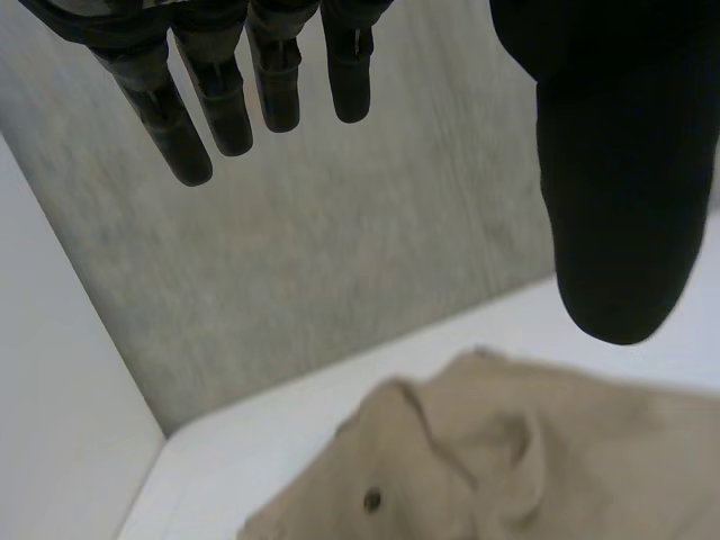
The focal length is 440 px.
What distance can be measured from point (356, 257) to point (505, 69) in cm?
35.1

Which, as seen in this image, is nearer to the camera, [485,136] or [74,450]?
[74,450]

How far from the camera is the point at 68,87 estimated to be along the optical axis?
568 millimetres

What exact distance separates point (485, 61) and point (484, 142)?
0.113 meters

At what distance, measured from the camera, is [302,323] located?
26.66 inches

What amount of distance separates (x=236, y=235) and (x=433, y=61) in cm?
37.5

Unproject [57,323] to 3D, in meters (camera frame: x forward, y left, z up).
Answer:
(0.541, 0.374, -0.061)

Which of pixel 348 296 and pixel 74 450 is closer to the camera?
pixel 74 450

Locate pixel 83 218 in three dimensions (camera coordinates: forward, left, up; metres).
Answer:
(0.602, 0.381, 0.076)

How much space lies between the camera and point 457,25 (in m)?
0.618

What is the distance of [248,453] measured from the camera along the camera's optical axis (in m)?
0.563

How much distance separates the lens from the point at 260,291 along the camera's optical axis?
65.8 cm

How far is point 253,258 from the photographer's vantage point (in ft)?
2.122

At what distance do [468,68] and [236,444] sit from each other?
0.617 metres

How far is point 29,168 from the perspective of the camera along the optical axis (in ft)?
1.898

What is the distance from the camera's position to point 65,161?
0.585 meters

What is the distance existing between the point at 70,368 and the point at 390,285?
43.9cm

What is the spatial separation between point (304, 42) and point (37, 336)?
49.6 cm

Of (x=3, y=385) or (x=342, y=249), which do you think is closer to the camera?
(x=3, y=385)

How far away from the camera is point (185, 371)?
2.185 feet

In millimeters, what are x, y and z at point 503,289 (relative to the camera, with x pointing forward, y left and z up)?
(711, -229, -26)
